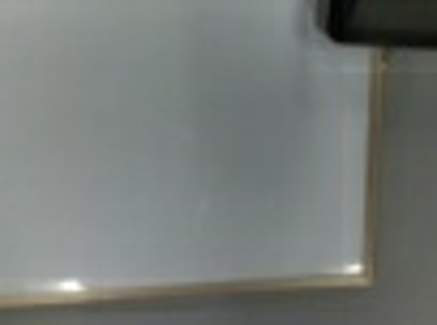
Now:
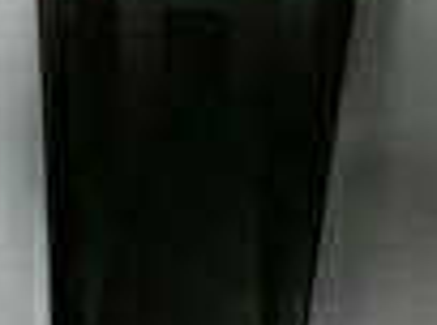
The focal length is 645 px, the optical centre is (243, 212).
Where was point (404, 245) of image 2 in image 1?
out of view
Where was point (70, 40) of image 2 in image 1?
out of view
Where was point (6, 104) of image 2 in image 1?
out of view
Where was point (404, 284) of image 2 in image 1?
out of view
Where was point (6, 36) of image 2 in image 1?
out of view
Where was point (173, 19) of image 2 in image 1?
out of view
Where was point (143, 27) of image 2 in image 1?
out of view
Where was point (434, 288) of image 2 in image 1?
out of view
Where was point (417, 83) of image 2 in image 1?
out of view
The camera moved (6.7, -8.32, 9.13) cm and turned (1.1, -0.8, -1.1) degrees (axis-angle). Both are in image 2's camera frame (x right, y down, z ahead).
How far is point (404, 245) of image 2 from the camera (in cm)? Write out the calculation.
Match in image 1: out of view, so can't triangulate
Depth by eye: about 16.2 cm
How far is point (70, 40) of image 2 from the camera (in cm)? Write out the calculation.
Match in image 1: out of view, so can't triangulate
Depth by eye: about 9.9 cm
